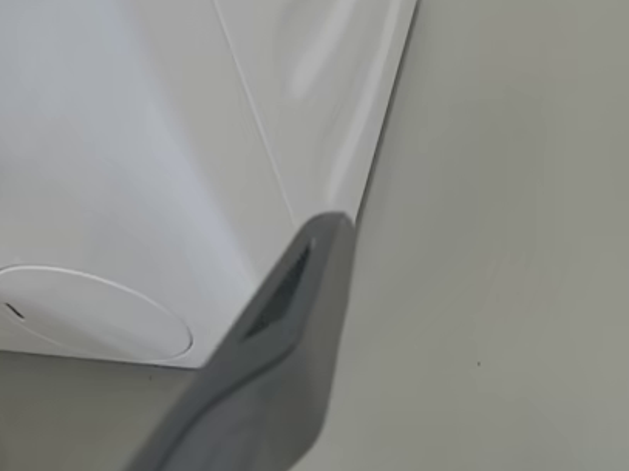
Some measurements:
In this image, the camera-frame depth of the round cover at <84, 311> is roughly 44 cm.
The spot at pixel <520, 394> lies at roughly 44 cm from the camera.
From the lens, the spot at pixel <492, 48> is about 60 cm away.
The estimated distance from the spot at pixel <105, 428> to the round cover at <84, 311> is 9 cm.
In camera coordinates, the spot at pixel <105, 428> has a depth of 49 cm.
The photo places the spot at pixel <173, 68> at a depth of 28 cm.
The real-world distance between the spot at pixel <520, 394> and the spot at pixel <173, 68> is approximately 28 cm.
